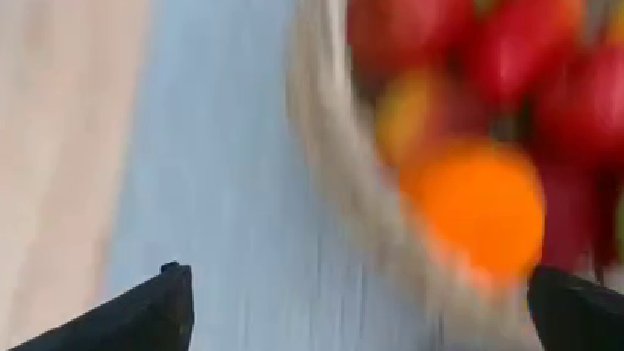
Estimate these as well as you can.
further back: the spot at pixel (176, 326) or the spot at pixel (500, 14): the spot at pixel (500, 14)
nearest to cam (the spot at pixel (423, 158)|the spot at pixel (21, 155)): the spot at pixel (423, 158)
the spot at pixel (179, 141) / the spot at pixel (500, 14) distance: 224mm
